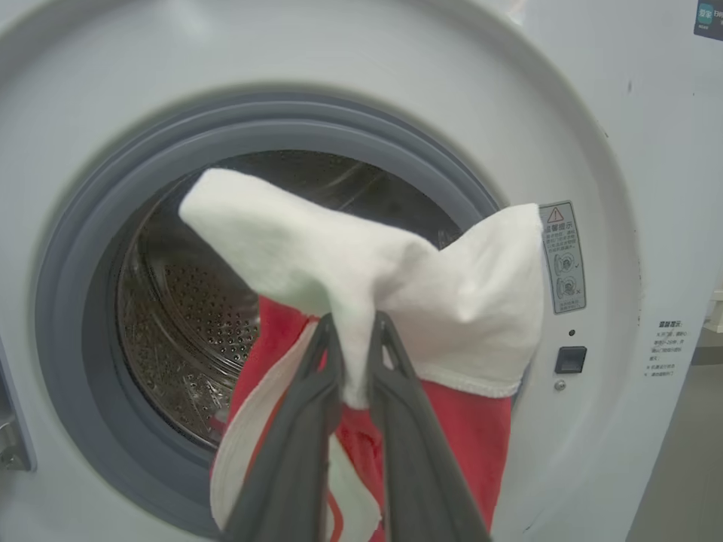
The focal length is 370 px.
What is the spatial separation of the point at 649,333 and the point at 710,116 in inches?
5.70

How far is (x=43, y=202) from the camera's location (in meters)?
0.186

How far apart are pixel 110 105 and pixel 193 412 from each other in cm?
28.0

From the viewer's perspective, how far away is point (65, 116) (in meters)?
0.174

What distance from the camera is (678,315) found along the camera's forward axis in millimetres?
261

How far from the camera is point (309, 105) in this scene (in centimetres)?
19.2

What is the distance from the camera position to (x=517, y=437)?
300 mm

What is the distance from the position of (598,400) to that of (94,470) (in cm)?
37.0

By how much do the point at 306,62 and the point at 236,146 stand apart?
5.6 cm

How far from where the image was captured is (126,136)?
183 mm

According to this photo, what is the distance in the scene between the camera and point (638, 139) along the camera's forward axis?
21.4 cm

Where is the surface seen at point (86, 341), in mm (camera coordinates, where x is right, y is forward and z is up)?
(-171, 224, -44)

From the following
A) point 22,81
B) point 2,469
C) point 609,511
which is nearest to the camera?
point 22,81

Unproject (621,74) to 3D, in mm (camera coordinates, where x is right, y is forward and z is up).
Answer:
(143, 201, 108)

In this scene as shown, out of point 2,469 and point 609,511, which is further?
point 609,511

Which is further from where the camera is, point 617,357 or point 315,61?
point 617,357

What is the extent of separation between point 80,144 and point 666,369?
40.7cm

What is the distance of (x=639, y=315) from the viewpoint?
10.08 inches

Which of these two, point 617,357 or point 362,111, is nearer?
point 362,111

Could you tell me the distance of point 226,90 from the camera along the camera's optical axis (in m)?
0.184

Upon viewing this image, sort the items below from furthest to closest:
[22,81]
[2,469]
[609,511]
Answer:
[609,511], [2,469], [22,81]

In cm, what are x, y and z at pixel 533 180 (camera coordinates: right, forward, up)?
(10.5, 22.7, 5.5)

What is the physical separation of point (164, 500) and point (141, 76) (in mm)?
287
